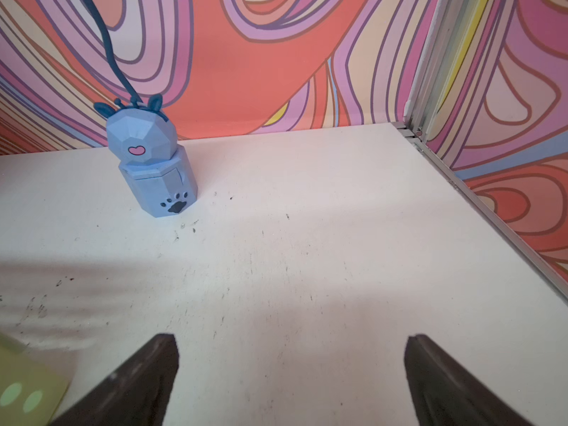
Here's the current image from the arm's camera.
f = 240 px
(1) Along the approach direction, how far is the pale yellow-green storage box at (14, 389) past the fingertips?
Solution: 8 millimeters
(2) To aim the TCP right at the pale yellow-green storage box, is that up or down in the image?
Options: up | down
Solution: down
(3) On which side, left or right, of the fingers is the pale yellow-green storage box?
Options: left | right
Solution: left
